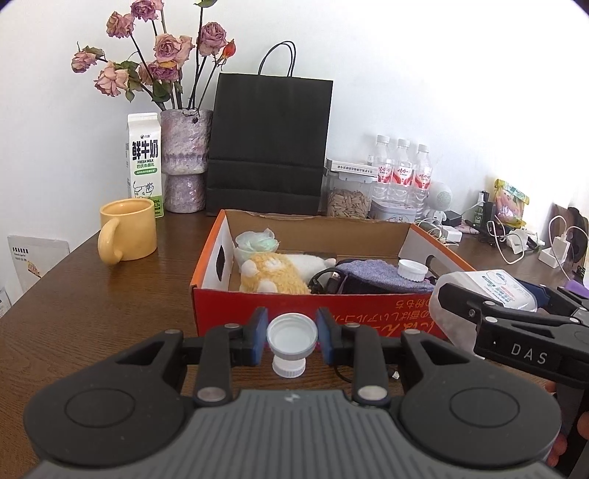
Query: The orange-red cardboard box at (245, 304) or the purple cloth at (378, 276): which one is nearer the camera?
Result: The orange-red cardboard box
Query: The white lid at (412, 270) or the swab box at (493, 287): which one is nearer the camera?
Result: The swab box
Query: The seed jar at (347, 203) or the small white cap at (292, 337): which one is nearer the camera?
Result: The small white cap
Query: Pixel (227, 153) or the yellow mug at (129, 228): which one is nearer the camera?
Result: The yellow mug at (129, 228)
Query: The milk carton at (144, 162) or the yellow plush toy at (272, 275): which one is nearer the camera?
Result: The yellow plush toy
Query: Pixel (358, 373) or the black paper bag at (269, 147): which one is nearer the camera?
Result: Pixel (358, 373)
